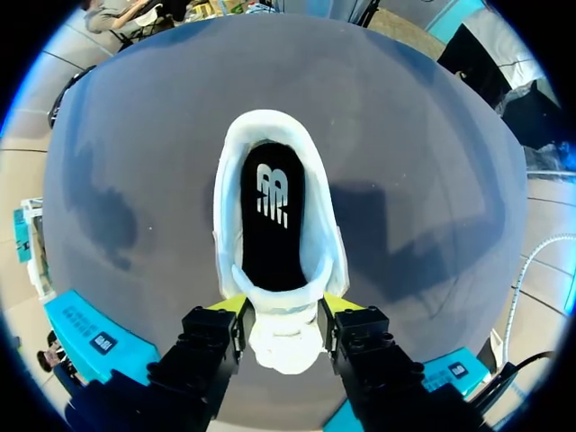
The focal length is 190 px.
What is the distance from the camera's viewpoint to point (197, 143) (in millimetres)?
209

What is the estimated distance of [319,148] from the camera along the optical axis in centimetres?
21.0

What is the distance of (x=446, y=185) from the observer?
0.21 m

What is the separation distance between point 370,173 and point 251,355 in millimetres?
315

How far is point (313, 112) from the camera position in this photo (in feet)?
0.67

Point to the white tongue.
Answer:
(283, 330)

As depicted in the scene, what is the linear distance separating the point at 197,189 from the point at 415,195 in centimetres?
28.6

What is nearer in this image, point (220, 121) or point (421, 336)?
point (220, 121)

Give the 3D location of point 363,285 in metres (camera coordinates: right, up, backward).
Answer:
(0.102, -0.086, -0.228)

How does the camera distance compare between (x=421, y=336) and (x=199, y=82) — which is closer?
(x=199, y=82)

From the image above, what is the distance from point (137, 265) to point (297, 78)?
0.36m

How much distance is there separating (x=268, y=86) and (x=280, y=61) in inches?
1.98

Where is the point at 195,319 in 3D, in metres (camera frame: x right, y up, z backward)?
(-0.042, -0.046, -0.073)

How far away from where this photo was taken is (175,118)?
204 millimetres

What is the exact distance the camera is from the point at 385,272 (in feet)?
0.74

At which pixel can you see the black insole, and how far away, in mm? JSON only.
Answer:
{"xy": [270, 224], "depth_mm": 176}

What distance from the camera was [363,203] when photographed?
0.712 ft

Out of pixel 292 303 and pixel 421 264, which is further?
pixel 421 264

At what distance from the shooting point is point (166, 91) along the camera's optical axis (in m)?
0.20
